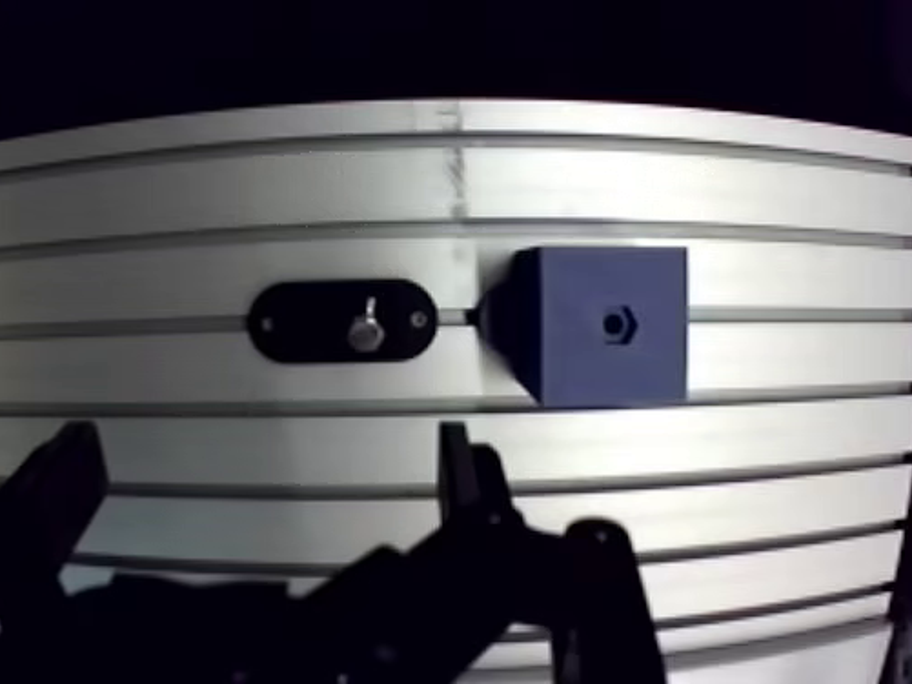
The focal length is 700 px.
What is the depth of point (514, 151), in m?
0.375
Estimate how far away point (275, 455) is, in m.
0.400
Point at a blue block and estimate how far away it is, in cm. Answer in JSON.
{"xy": [583, 317], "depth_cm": 31.6}
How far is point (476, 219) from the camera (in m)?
0.382
